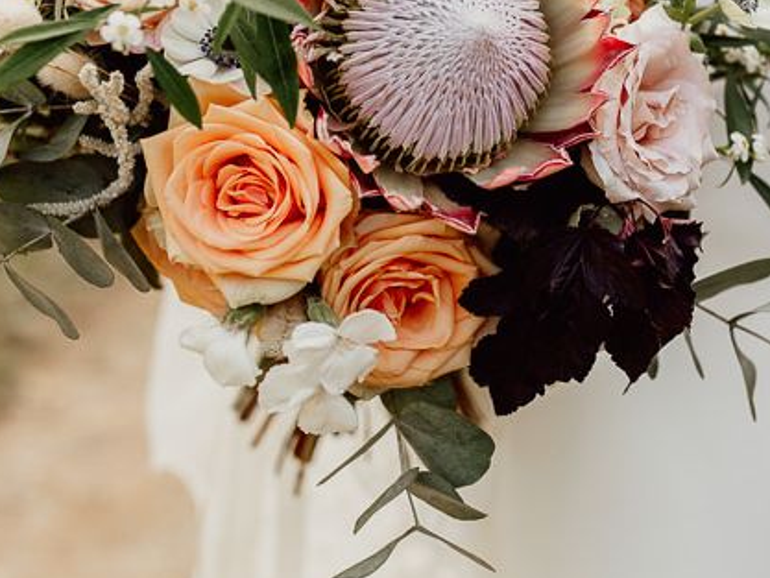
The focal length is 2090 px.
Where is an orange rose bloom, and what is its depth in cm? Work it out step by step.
Location: (240, 202)
Edges: (220, 87), (259, 303)
Span in pixels = √((259 - 220)² + (303 - 87)²) = 219 px
Real span ≈ 8.8 cm
Distance from the camera = focal length × real span / span in pixels = 2090 × 8.8 / 219 = 84.0 cm
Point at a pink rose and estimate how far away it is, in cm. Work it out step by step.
Location: (654, 117)
Edges: (649, 204), (660, 6)
Span in pixels = √((660 - 649)² + (204 - 6)²) = 198 px
Real span ≈ 8.0 cm
Distance from the camera = focal length × real span / span in pixels = 2090 × 8.0 / 198 = 84.4 cm
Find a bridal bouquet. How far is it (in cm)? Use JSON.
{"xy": [353, 67], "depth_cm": 83.1}
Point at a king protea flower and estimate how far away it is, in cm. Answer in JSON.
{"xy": [462, 24], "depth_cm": 81.9}
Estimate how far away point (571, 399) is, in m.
1.052
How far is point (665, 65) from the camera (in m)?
0.866
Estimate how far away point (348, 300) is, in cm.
85.9
